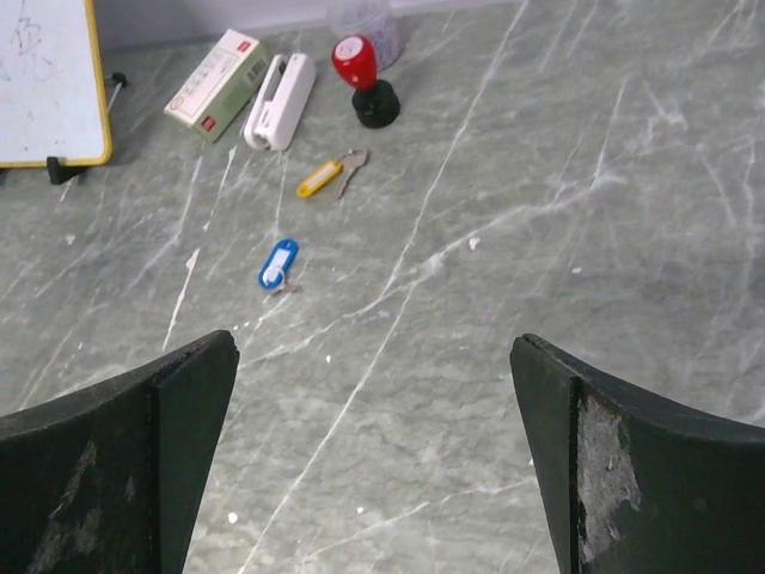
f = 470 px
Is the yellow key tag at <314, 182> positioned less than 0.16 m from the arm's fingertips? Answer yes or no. no
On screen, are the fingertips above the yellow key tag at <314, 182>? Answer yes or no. no
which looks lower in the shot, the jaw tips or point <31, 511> point <31, 511>
